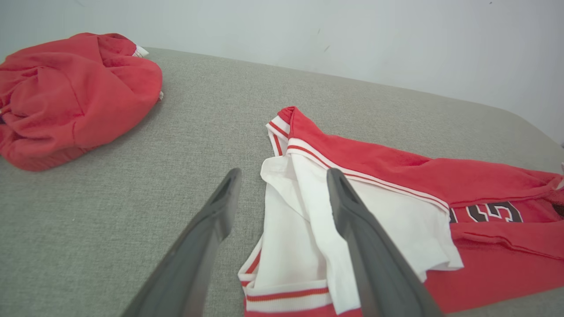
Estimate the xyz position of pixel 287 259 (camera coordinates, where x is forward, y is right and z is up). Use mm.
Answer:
(139, 5, -70)

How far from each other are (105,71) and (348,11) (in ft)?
1.681

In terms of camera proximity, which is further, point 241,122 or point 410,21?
point 410,21

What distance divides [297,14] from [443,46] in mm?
408

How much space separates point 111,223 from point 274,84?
255 mm

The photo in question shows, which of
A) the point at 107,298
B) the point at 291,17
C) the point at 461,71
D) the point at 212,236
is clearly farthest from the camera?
the point at 461,71

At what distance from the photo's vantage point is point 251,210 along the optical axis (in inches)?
6.80

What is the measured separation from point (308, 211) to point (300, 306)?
0.057 m

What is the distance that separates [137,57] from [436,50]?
2.286ft

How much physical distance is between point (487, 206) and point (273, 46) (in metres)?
0.514

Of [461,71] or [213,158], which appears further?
[461,71]

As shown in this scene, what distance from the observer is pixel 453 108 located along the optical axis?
1.282 ft

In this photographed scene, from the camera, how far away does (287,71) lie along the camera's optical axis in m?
0.377

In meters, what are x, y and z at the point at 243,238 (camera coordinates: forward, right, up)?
(0.158, -0.027, -0.063)

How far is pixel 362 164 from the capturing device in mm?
216

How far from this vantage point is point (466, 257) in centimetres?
17.4

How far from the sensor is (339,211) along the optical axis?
3.16 inches

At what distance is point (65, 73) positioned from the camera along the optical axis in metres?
0.178

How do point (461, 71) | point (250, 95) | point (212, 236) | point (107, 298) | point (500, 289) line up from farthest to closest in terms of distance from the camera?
point (461, 71) → point (250, 95) → point (500, 289) → point (107, 298) → point (212, 236)

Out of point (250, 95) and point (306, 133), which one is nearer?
point (306, 133)

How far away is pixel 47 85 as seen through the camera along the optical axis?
0.166m

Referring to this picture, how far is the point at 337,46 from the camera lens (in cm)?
55.0

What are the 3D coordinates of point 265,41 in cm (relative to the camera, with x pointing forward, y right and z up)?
(52.9, -3.5, 27.6)
